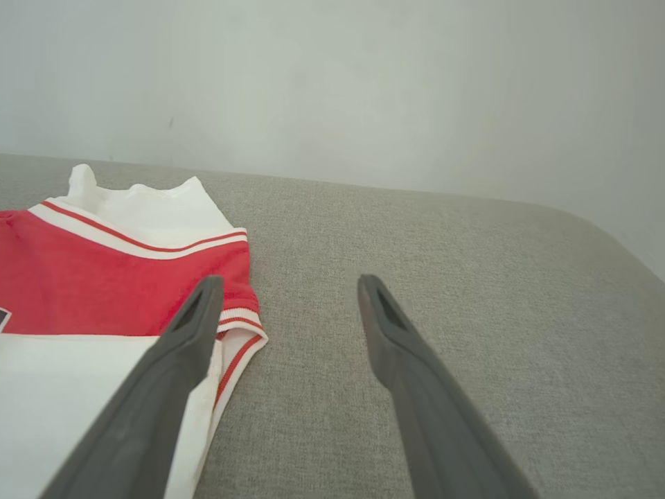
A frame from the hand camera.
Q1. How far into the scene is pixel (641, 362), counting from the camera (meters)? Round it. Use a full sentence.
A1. The distance between the camera and pixel (641, 362) comes out to 0.22 meters.

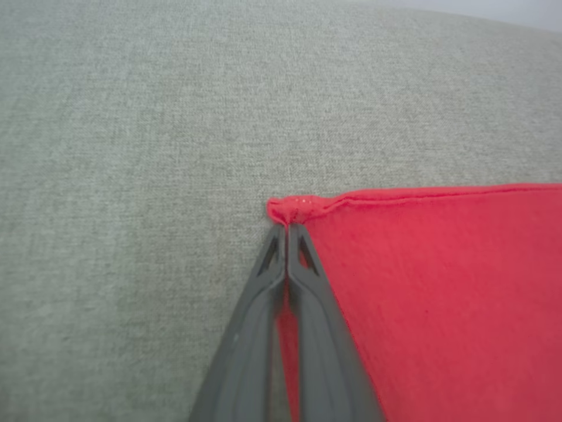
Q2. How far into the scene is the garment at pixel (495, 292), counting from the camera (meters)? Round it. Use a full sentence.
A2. The distance between the camera and the garment at pixel (495, 292) comes out to 0.10 meters.

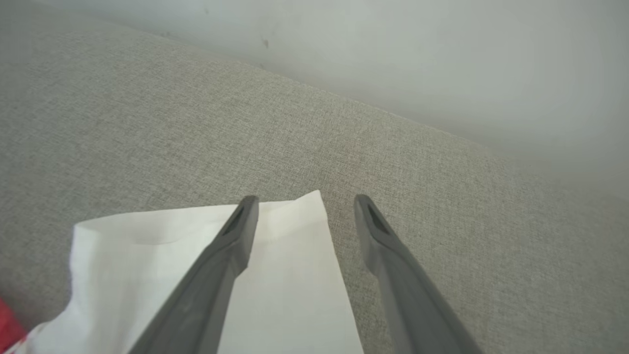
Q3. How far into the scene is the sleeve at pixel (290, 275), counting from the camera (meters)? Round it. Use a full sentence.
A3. The distance between the camera and the sleeve at pixel (290, 275) comes out to 0.12 meters.

